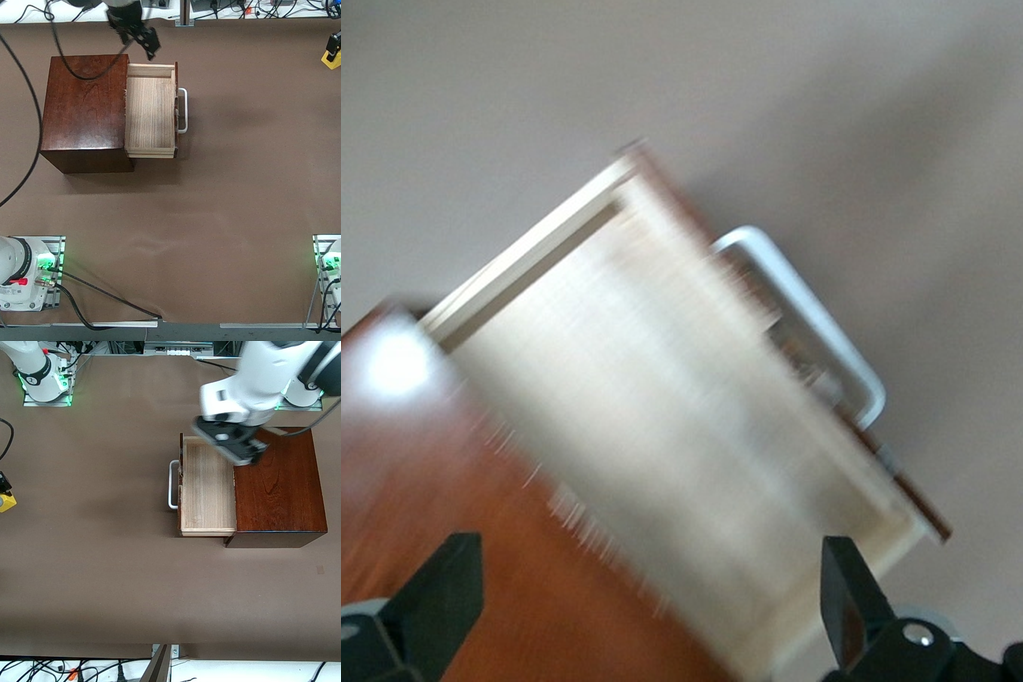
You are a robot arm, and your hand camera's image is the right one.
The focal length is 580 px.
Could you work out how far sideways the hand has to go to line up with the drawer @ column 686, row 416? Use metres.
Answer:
right: 0.008
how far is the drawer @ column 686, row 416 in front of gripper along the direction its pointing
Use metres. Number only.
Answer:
0.251
